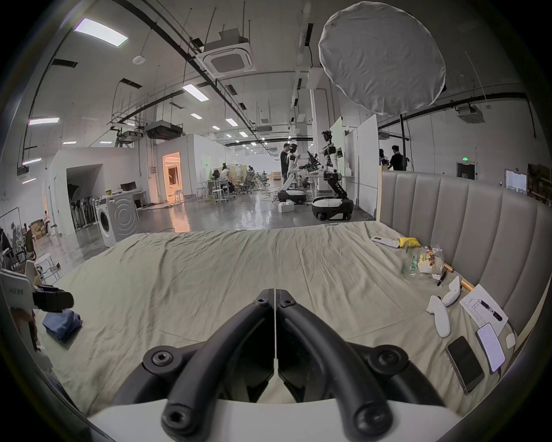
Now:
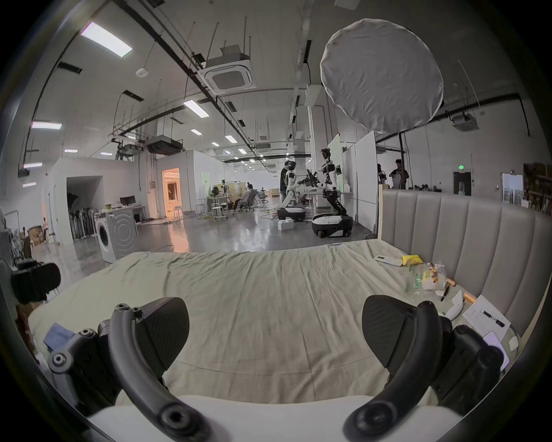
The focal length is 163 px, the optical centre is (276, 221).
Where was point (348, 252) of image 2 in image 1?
[345, 231]
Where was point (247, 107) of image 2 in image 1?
[247, 90]
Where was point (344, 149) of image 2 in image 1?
[346, 133]
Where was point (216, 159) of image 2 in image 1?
[217, 142]
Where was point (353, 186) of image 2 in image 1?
[354, 169]
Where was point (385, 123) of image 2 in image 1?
[386, 105]
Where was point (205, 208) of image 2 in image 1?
[206, 191]
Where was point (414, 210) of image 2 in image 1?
[412, 191]
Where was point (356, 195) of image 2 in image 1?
[357, 179]
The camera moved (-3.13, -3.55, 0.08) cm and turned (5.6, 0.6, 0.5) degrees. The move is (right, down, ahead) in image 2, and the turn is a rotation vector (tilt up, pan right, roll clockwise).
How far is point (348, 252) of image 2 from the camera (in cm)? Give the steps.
Match in image 1: (345, 231)
Lens distortion: too large to triangulate
Depth: about 86.7 cm
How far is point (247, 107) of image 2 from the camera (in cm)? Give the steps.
Match in image 1: (247, 90)
Lens distortion: too large to triangulate
Depth: about 589.7 cm
